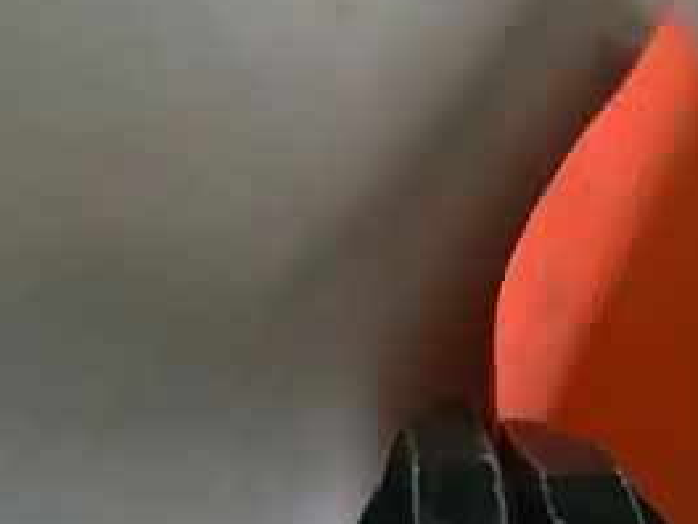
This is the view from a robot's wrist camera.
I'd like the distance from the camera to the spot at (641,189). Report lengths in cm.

14.9

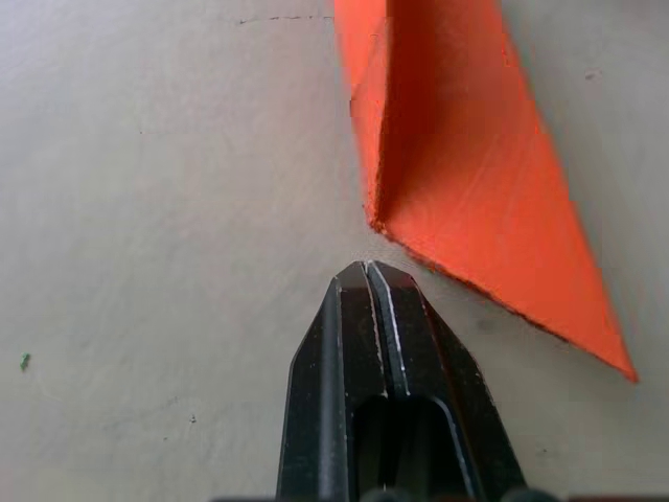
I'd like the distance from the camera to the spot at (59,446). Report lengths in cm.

9.1

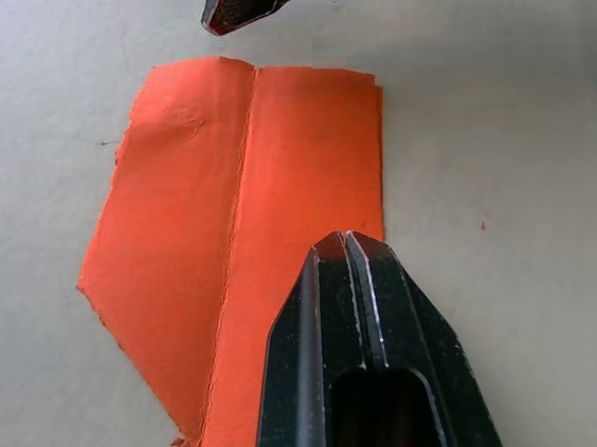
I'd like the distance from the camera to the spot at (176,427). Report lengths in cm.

8.6

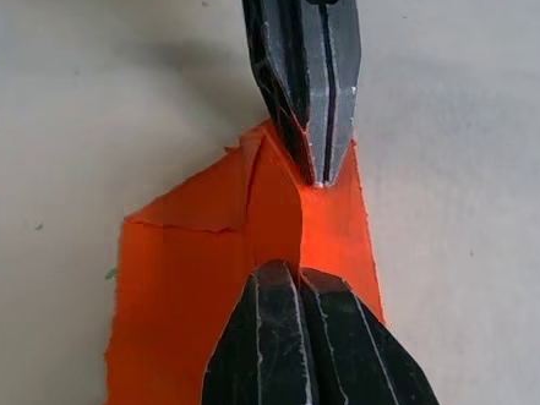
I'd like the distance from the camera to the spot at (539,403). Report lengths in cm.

12.9

